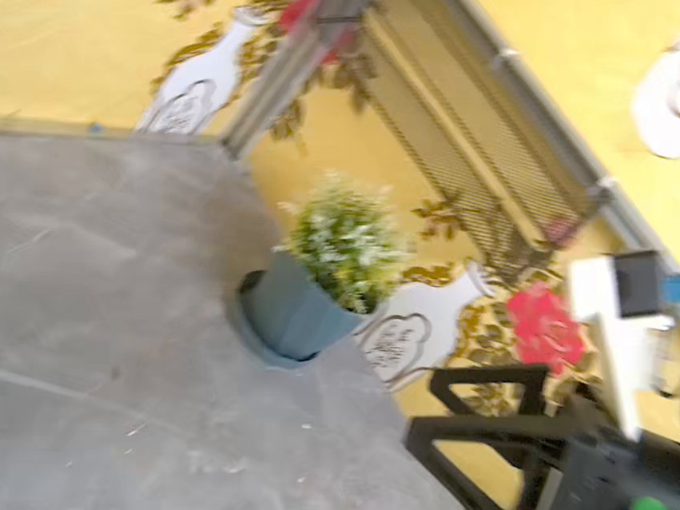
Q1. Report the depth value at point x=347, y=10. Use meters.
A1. about 0.821 meters

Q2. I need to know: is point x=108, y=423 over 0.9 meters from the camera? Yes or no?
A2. no

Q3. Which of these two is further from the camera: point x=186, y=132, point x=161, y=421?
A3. point x=186, y=132

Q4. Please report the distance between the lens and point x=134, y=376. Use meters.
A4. about 0.535 meters

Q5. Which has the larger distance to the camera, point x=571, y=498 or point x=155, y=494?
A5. point x=155, y=494

